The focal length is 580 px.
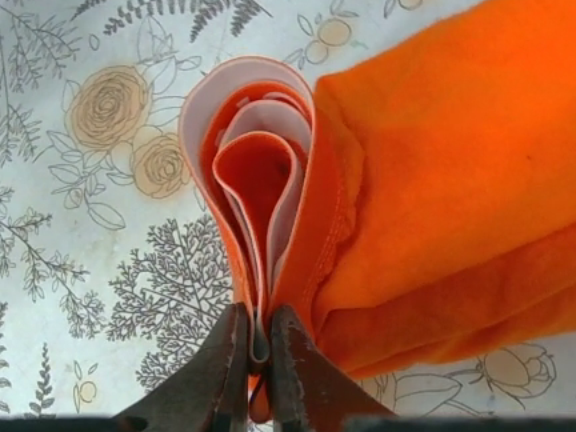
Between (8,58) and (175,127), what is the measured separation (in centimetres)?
10.4

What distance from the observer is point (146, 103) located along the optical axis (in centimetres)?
23.8

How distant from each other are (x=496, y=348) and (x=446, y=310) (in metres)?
0.023

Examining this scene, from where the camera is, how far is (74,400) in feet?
0.678

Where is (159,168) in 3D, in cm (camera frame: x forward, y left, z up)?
(22.6, 5.1, 1.8)

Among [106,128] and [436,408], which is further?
[106,128]

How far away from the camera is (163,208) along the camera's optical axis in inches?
8.66

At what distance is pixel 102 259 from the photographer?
221 millimetres

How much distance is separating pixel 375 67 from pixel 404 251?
6.2 cm

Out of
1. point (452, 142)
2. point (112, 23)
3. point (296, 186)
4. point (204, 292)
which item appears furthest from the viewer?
point (112, 23)

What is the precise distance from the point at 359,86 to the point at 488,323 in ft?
0.264

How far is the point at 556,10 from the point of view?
0.162m

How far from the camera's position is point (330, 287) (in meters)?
0.159

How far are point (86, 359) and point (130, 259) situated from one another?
0.134ft

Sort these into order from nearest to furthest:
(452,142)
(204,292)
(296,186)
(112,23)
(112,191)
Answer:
(296,186)
(452,142)
(204,292)
(112,191)
(112,23)

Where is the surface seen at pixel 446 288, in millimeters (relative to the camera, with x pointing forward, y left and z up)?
(163, -44, -21)

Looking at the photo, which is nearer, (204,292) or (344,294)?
(344,294)

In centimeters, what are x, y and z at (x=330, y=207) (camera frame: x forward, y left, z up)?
(15.0, -1.1, 0.2)

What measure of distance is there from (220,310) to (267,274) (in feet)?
0.226

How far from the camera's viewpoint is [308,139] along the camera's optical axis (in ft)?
0.474

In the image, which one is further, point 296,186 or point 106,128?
point 106,128

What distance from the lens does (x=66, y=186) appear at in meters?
0.238

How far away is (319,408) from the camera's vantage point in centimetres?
8.2
